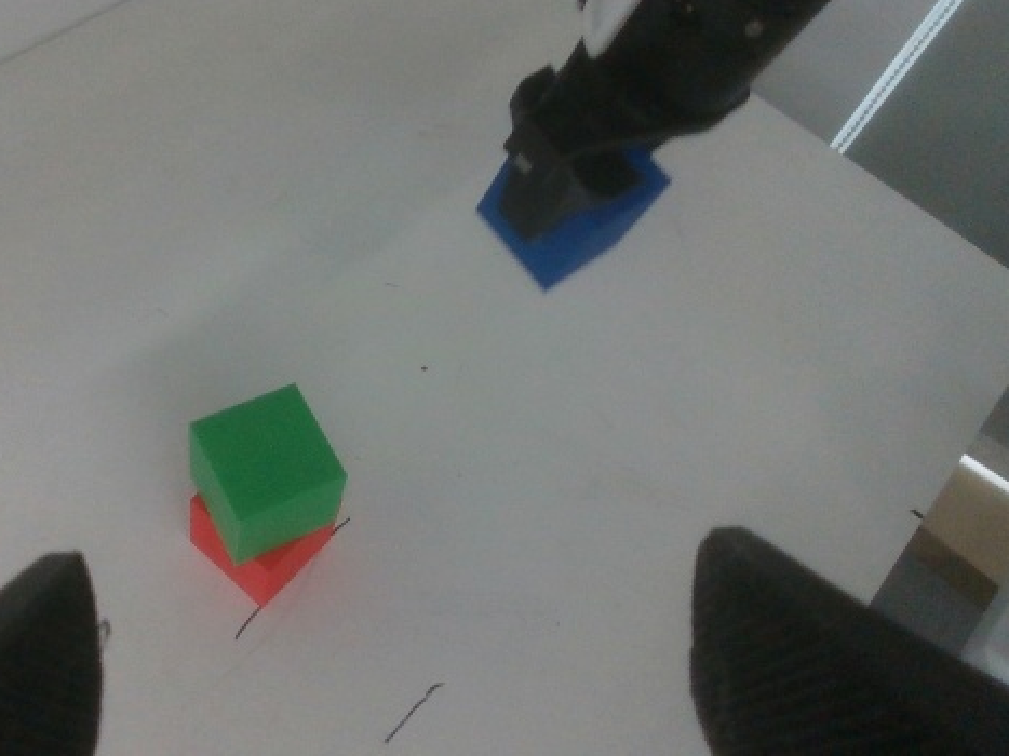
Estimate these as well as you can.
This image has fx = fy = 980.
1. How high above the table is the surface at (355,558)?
It's 0 millimetres up.
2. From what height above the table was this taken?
It's 473 millimetres up.
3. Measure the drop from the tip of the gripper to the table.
The drop is 358 millimetres.
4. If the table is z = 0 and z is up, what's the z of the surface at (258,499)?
It's 109 millimetres up.
